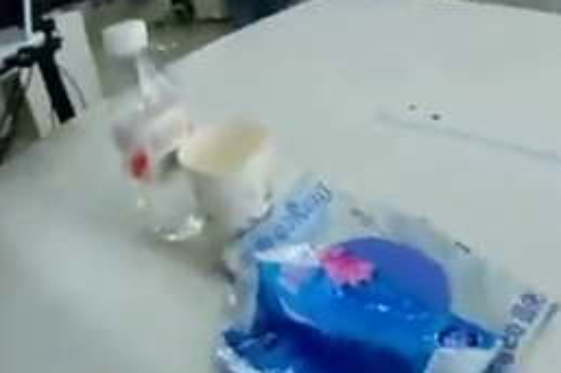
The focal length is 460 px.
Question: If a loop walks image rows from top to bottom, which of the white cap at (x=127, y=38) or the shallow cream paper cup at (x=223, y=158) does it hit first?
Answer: The white cap.

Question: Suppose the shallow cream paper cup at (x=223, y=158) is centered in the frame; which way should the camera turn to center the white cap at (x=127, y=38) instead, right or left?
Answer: Left.

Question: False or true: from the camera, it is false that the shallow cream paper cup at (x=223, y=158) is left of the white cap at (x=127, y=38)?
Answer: True.

